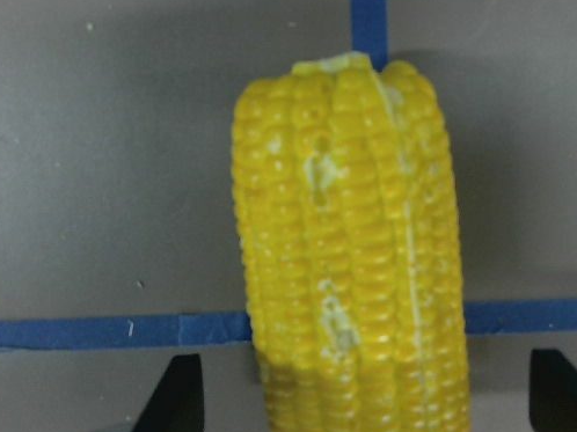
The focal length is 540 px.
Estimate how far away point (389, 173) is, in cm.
10.5
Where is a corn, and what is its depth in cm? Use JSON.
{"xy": [344, 177], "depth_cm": 10.4}
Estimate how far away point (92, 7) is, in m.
0.154
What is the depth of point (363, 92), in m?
0.108
